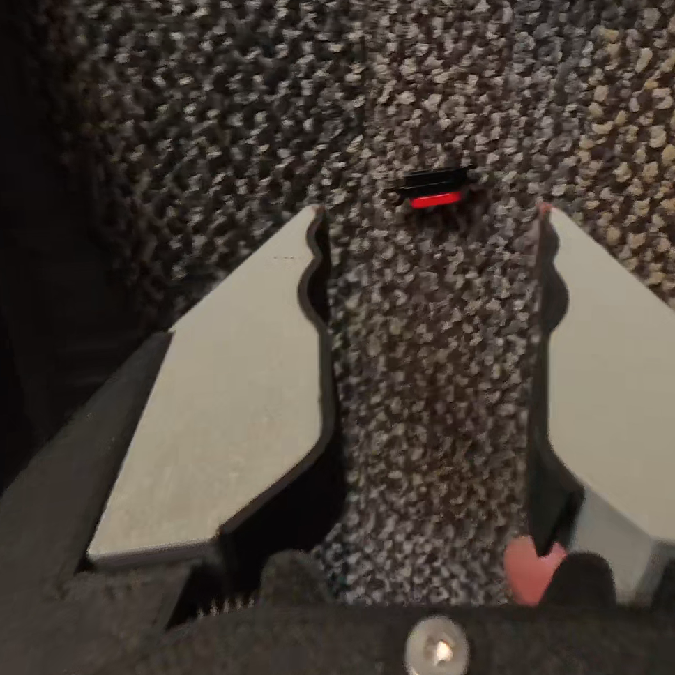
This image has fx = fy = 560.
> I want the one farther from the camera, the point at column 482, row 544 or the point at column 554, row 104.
the point at column 482, row 544
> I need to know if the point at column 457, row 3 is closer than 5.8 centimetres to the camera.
no
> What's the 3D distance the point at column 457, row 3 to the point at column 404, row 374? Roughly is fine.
about 12 centimetres
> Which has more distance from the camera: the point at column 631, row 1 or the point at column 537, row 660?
the point at column 631, row 1
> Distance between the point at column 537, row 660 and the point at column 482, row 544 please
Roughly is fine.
about 19 centimetres
